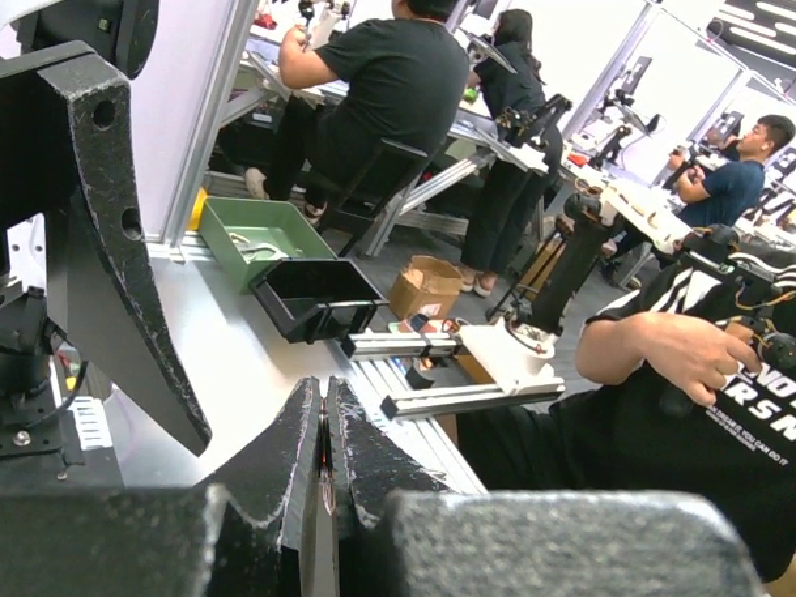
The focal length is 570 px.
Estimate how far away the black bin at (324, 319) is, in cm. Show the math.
Physical size ~ 14.6 cm
Edge pixels: (292, 259), (345, 334)
Size in the image = sqrt((345 - 292)**2 + (334 - 259)**2) = 92 px
Distance from the camera = focal length * physical size / size in the image = 570 * 14.6 / 92 = 90.5 cm
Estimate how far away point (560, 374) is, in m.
1.06
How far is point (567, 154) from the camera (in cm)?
334.6
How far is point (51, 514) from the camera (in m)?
0.03
